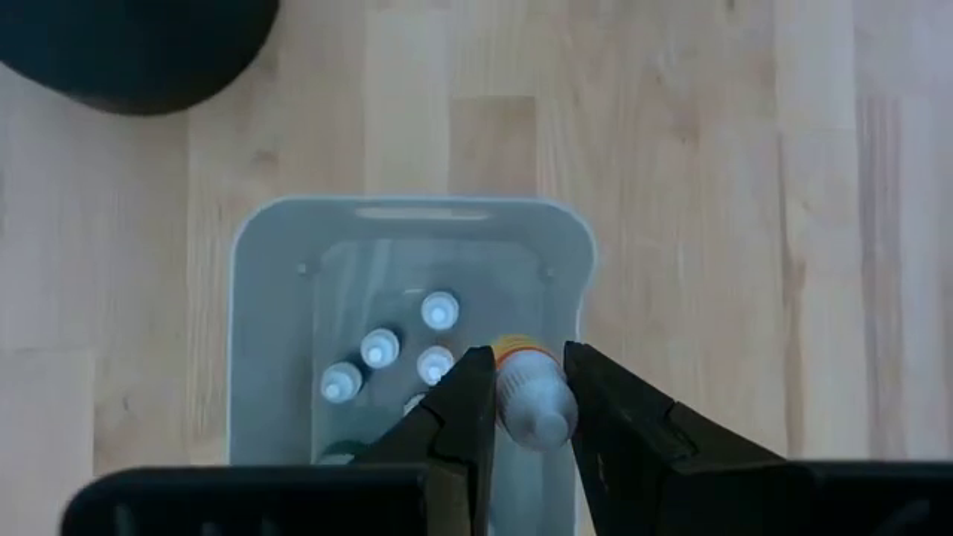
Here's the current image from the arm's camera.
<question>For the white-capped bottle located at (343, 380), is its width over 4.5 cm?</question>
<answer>no</answer>
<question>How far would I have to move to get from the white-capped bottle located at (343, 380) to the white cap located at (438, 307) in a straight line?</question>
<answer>Estimated: 5.4 cm.</answer>
